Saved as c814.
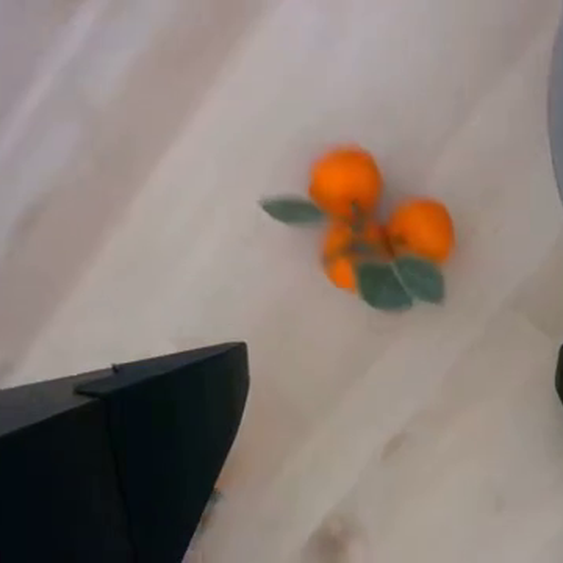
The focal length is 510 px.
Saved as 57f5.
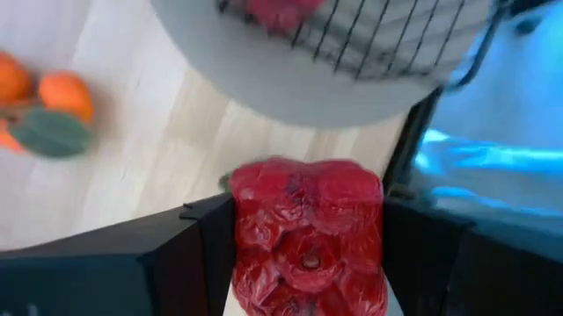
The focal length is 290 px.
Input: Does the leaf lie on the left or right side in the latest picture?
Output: Left
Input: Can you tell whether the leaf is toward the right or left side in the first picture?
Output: Right
